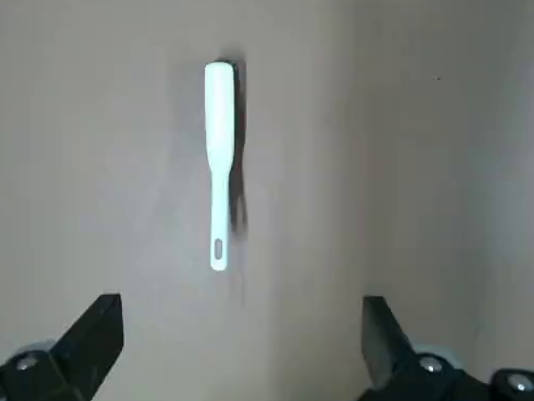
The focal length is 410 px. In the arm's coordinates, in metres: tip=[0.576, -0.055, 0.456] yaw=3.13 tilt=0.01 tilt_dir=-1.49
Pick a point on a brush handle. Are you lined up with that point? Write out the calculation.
Brush handle: at (219, 179)
Spot straight below the gripper: (266, 169)
Offset right in the picture ≈ -0.064 m
Offset up in the picture ≈ -0.008 m
Picture right, in the arm's axes = (cos(yaw), sin(yaw)) = (cos(3.13), sin(3.13)) = (-1.000, 0.012)
Picture up, in the arm's axes = (-sin(yaw), cos(yaw)) = (-0.012, -1.000)
Move = offset right * picture right + offset up * picture up = -0.064 * (-1.000, 0.012) + (-0.008) * (-0.012, -1.000) = (0.064, 0.007) m
Target = tip + move = (0.576, -0.055) + (0.064, 0.007) = (0.640, -0.048) m
Distance to move = sqrt(0.064^2 + 0.007^2) = 0.064 m
Lined up (within 0.02 m)? 0.064 >= 0.02, so no
